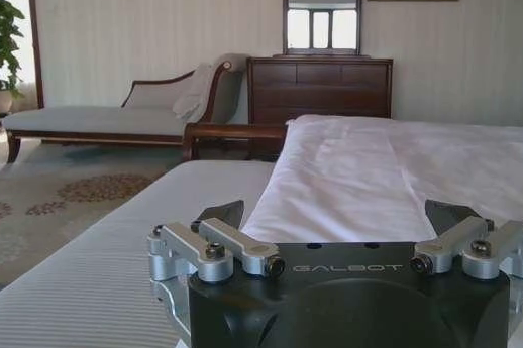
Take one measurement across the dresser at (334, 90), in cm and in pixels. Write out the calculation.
True size ~ 112.5 cm
Edges: (248, 90), (391, 90)
Size in pixels = 391 - 248 = 143 px
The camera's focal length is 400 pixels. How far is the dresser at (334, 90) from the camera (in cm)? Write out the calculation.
Depth = focal length * true size / size in pixels = 400 * 112.5 / 143 = 314.7 cm
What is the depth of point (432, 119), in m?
3.605
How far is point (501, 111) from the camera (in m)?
3.558
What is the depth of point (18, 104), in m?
4.699
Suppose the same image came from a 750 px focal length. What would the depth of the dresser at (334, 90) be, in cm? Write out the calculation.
Depth = focal length * true size / size in pixels = 750 * 112.5 / 143 = 590.0 cm
